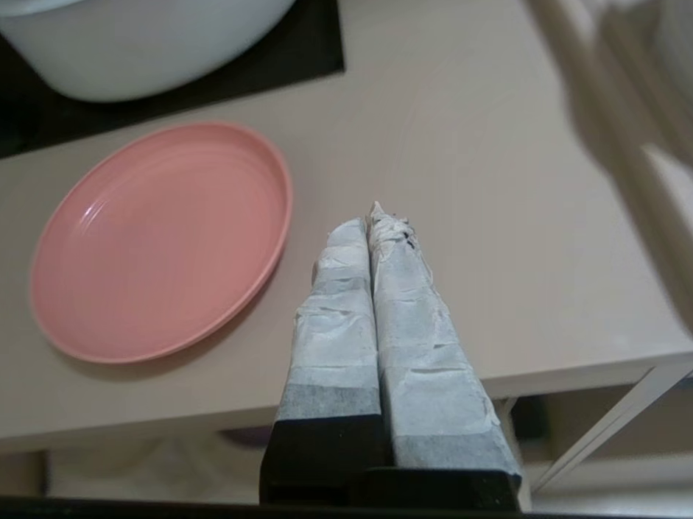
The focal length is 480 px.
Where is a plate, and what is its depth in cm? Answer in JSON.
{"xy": [161, 239], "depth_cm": 35.5}
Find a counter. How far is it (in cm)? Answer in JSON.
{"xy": [482, 210], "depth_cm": 30.0}
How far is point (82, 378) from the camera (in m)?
0.31
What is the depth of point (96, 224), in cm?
37.6
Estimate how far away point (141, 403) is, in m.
0.29
